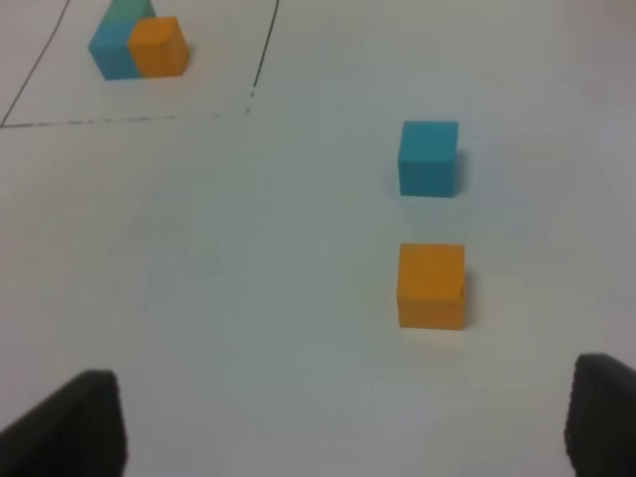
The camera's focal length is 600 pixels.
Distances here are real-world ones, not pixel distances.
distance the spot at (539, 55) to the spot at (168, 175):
32.2cm
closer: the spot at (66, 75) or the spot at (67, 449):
the spot at (67, 449)
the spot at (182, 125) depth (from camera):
51.5cm
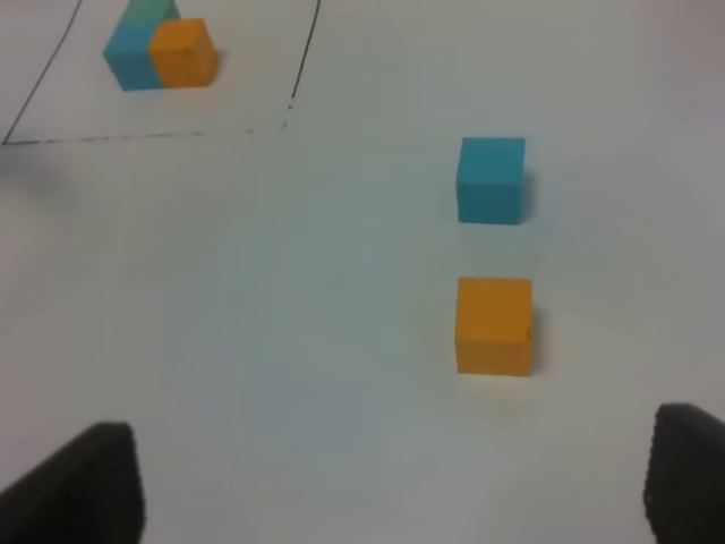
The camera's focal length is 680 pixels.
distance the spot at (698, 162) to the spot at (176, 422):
35.6cm
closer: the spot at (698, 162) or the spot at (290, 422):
the spot at (290, 422)
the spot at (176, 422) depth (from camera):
38.4cm
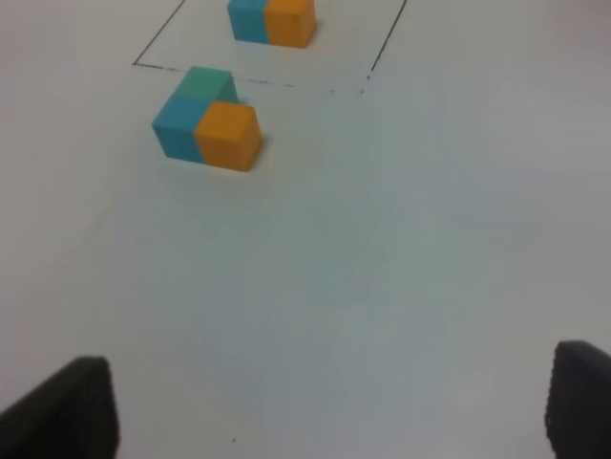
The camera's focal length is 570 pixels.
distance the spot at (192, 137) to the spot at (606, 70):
35.8cm
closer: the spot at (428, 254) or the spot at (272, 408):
the spot at (272, 408)
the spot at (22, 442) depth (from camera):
8.6cm
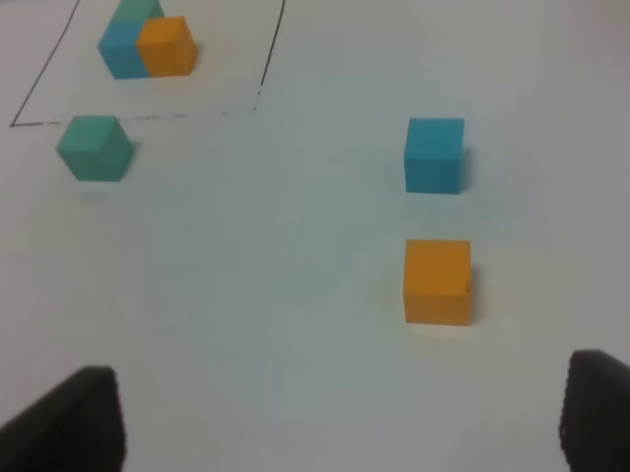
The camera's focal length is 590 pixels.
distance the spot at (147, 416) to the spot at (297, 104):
28.1cm
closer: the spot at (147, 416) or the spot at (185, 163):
the spot at (147, 416)
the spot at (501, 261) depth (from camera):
39.0cm
